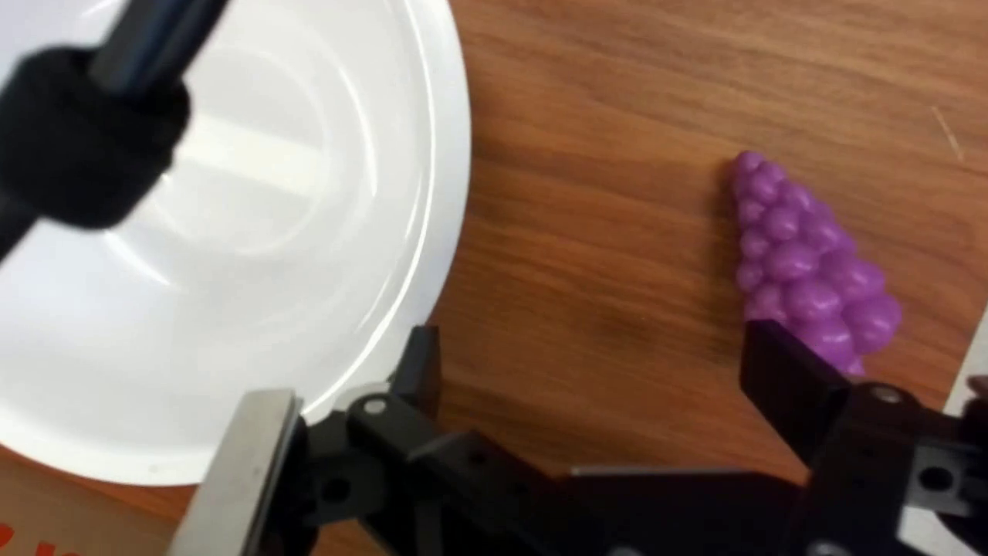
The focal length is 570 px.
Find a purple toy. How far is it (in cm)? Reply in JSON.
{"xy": [803, 262], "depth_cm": 17.5}
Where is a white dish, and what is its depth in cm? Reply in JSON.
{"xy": [445, 170], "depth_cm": 14.7}
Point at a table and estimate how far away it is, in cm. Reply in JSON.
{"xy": [586, 193], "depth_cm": 21.9}
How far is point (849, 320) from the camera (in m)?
0.17
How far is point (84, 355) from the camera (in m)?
0.22
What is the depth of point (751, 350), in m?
0.16
